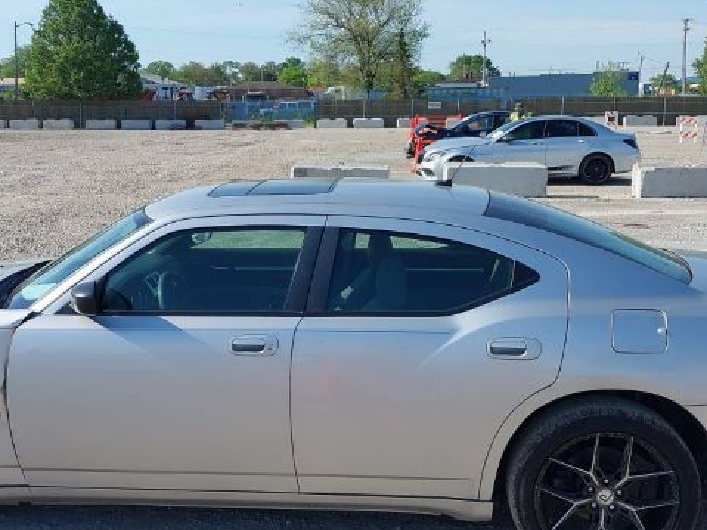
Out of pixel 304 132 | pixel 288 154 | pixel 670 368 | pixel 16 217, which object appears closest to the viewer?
pixel 670 368

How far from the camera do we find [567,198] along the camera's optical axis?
18476mm

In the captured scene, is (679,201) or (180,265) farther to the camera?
(679,201)

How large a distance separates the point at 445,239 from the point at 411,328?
0.42 metres

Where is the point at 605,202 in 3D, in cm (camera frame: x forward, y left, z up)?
(1754, -430, 106)

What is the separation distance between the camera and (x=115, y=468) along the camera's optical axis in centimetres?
427

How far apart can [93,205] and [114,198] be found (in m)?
1.37

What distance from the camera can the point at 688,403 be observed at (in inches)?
160

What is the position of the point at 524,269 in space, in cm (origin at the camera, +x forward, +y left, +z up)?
(422, -71, -2)

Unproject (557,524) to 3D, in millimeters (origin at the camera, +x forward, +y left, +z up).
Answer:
(4123, -822, -1051)

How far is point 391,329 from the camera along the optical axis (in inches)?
162

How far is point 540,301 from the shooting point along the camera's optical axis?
13.6ft

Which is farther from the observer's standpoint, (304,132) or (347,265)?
(304,132)

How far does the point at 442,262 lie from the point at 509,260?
281mm

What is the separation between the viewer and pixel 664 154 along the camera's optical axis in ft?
114

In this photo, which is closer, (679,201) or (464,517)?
(464,517)

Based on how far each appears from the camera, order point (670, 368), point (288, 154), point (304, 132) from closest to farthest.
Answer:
point (670, 368) < point (288, 154) < point (304, 132)

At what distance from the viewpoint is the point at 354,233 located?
432cm

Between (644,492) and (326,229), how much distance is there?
1684mm

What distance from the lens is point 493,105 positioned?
258 feet

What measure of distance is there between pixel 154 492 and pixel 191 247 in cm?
110

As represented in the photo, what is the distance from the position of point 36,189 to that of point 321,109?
1948 inches

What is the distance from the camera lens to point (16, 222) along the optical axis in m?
15.7
